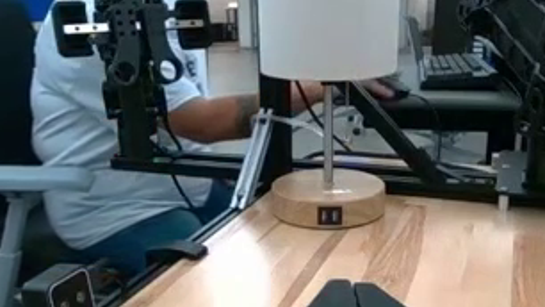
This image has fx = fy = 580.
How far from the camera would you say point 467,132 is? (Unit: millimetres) 1118 millimetres
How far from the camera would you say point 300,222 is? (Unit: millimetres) 663 millimetres
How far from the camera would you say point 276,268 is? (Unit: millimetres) 558 millimetres
